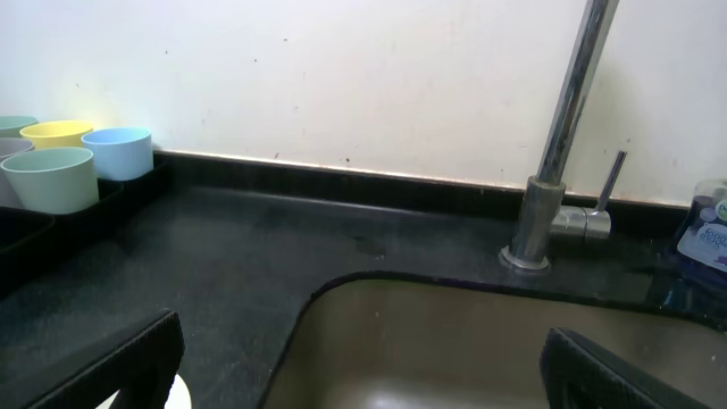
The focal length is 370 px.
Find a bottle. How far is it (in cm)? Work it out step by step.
Position in the image: (700, 239)
Edges: (699, 183), (699, 283)
Apparent size = 283 - 183 = 100 px
Real size: about 10.9 cm
Distance from the camera = focal length * real size / apparent size = 370 * 10.9 / 100 = 40.3 cm
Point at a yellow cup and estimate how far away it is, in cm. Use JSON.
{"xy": [53, 134], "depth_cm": 48.0}
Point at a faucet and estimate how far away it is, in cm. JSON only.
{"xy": [546, 219], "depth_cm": 36.9}
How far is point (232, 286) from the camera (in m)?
0.348
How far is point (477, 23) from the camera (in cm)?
41.1
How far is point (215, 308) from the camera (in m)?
0.324
